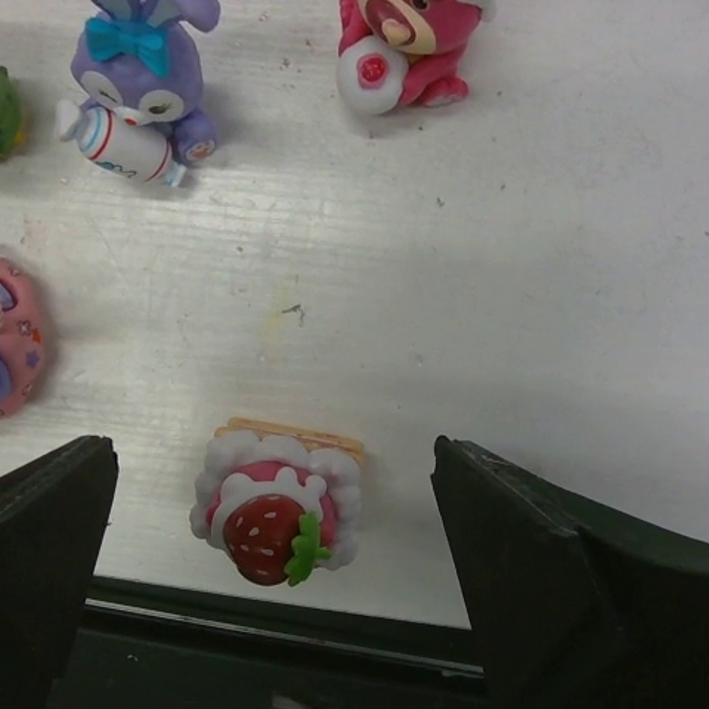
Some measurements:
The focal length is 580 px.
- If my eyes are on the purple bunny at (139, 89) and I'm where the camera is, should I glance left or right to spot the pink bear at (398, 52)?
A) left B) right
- B)
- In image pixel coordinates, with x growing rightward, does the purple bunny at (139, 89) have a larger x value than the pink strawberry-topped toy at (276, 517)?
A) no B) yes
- A)
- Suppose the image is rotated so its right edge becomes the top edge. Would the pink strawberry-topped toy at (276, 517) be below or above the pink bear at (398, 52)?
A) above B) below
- B)
